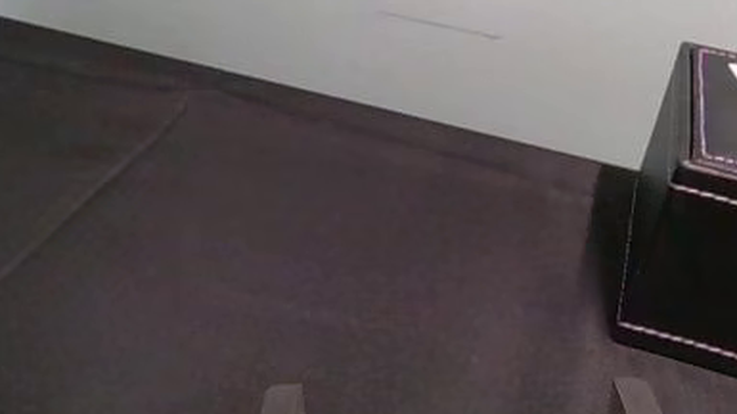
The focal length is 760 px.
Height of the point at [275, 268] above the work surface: 0.000 m
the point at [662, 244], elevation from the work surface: 0.058 m
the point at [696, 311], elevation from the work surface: 0.029 m
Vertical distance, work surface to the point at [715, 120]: 0.096 m
